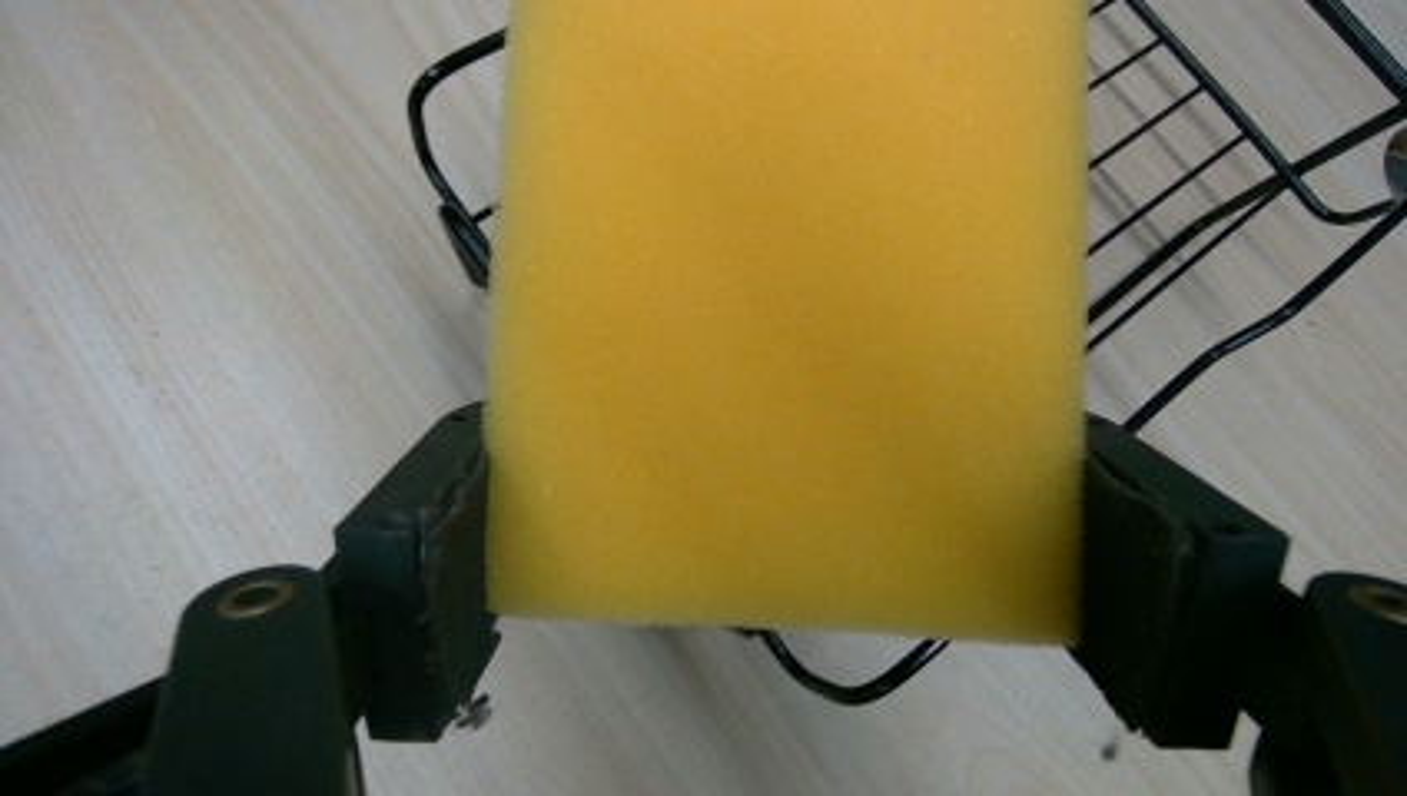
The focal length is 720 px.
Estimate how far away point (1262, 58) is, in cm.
25.7
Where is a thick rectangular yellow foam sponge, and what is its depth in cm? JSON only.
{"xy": [784, 422], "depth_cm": 7.7}
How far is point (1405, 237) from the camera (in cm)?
24.2
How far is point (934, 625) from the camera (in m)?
0.08
